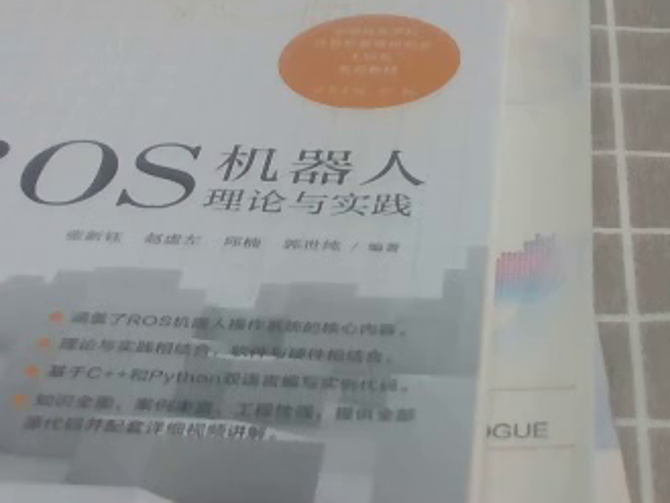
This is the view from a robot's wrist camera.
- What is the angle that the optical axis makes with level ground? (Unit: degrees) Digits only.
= 38
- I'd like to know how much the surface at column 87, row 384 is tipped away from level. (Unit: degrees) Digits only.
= 1
